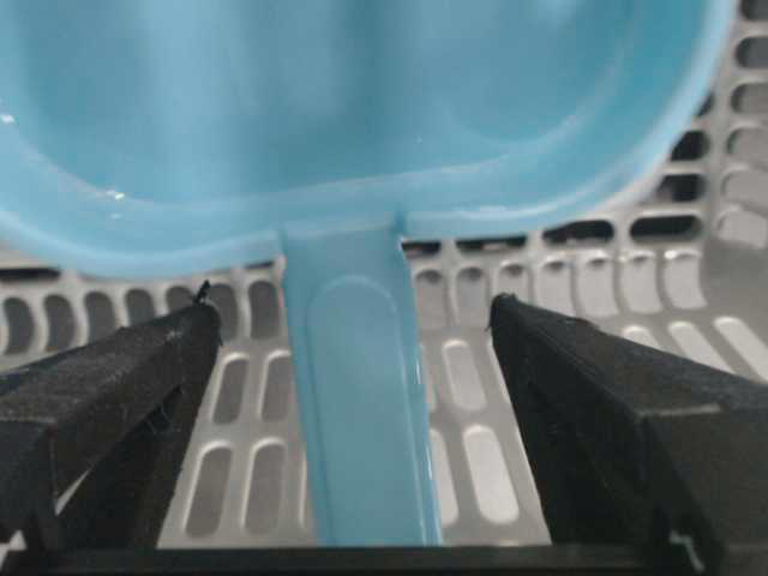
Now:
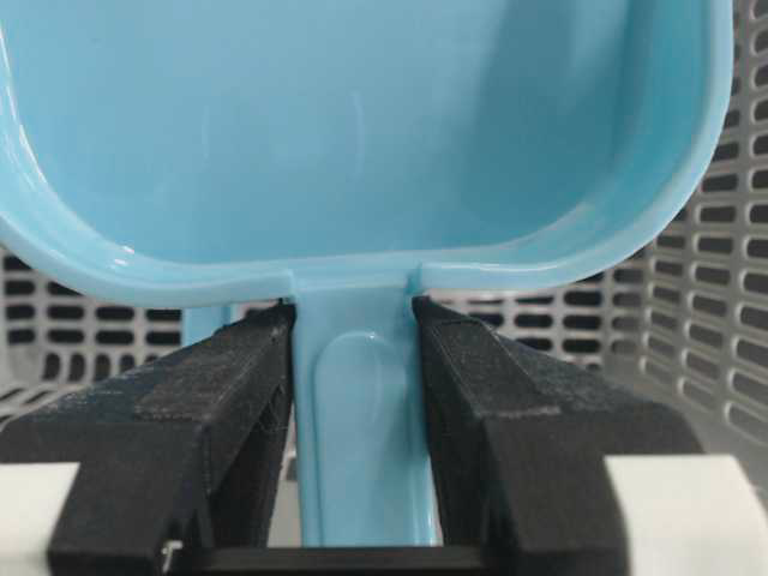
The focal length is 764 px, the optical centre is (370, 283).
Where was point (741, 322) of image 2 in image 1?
out of view
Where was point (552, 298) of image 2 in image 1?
hidden
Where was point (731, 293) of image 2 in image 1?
out of view
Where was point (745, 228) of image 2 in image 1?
out of view
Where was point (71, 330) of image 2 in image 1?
out of view
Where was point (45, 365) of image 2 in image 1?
out of view
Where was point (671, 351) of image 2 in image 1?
out of view
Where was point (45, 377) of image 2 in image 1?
out of view
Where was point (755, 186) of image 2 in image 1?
out of view
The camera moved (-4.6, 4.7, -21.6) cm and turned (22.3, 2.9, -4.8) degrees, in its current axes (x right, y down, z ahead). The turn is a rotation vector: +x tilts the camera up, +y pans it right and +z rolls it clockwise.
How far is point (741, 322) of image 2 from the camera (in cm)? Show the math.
Same point in image 1: out of view, so can't triangulate
Estimated depth ≈ 36.0 cm
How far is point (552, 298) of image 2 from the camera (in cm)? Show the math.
Same point in image 1: hidden, so can't triangulate
Estimated depth ≈ 44.9 cm
